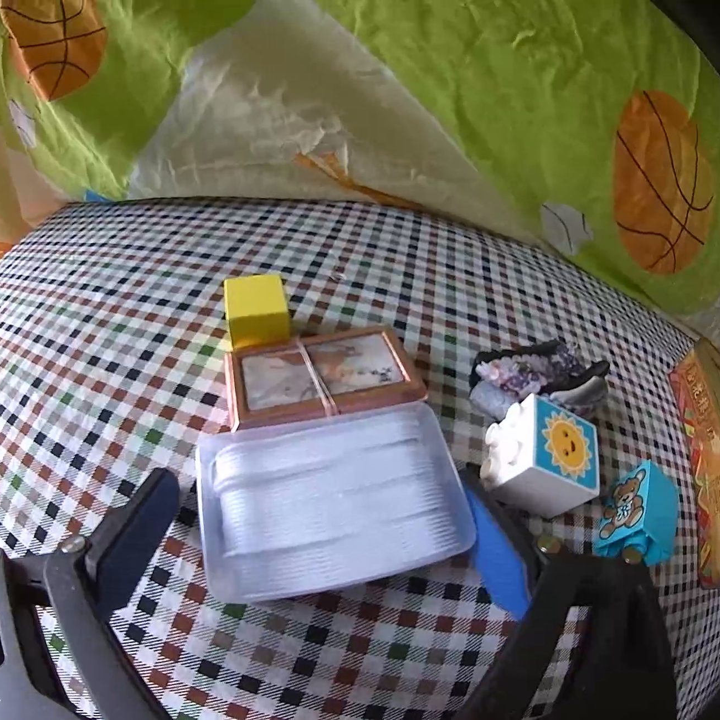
Of the white sun block and the yellow cube, the camera is farther from the yellow cube.
